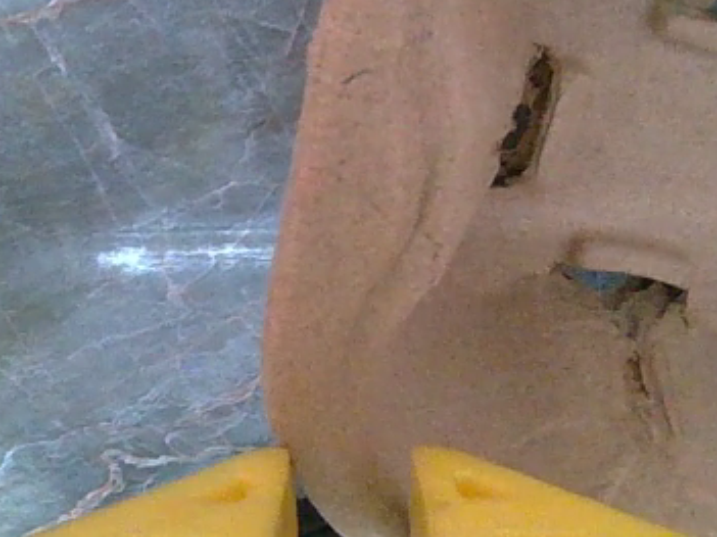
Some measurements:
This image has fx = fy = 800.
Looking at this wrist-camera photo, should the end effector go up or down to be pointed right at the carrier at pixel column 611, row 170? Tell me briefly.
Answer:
That's a move up.
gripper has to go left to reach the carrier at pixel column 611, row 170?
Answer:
Nope
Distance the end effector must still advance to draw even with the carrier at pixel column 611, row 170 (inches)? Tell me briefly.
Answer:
It's 1.5 inches.
